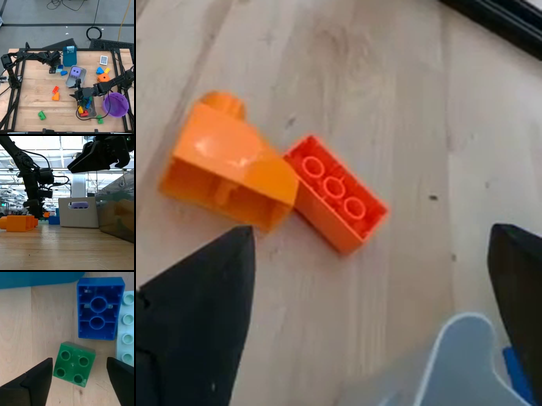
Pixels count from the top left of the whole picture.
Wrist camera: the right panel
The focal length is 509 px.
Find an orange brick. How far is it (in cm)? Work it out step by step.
Location: (229, 171)
Edges: (178, 137), (299, 186)
Size in pixels = √((299 − 178)² + (186 − 137)²) = 131 px
Physical size ≈ 6.3 cm
Distance = focal length × physical size ÷ size in pixels = 509 × 6.3 ÷ 131 = 24.5 cm
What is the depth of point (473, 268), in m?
0.33
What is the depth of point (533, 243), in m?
0.09
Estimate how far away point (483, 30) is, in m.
0.54
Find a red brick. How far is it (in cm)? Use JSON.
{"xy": [336, 193], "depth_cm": 28.5}
